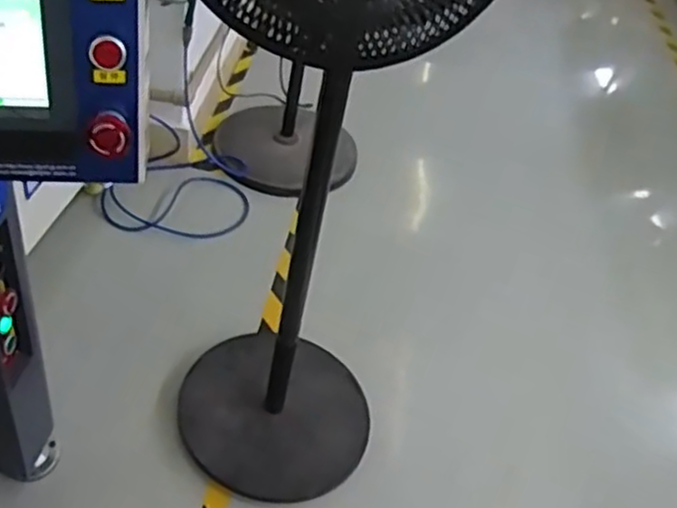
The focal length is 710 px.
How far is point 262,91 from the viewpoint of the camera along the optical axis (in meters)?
2.177

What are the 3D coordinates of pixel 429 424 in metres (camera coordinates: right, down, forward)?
(0.161, 0.316, 1.384)

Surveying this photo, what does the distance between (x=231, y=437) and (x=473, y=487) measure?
43.8 centimetres

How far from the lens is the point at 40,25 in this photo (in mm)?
540

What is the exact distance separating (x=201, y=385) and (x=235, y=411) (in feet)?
0.292

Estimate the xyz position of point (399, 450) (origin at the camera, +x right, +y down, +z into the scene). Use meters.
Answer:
(0.104, 0.360, 1.356)

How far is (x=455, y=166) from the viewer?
6.474 feet

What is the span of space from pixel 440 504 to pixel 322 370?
1.051 feet

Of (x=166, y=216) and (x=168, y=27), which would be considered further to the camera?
(x=166, y=216)

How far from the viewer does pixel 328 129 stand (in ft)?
3.036

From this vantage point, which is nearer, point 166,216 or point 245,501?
point 245,501

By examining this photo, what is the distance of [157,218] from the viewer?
5.744 feet

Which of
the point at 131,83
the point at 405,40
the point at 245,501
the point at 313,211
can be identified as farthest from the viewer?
the point at 245,501

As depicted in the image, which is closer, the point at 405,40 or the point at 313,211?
the point at 405,40

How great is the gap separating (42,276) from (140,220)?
0.347m

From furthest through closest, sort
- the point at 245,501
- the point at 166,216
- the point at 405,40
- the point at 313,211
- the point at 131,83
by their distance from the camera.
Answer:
the point at 166,216
the point at 245,501
the point at 313,211
the point at 405,40
the point at 131,83

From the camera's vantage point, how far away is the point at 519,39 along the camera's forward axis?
75.19 inches

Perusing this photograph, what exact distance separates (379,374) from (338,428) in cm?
14.1

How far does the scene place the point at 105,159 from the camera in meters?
0.608

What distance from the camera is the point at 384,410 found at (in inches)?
55.05

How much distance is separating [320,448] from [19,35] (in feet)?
3.253

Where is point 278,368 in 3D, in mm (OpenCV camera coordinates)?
(-113, 204, 1285)

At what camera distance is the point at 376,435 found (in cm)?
137.4
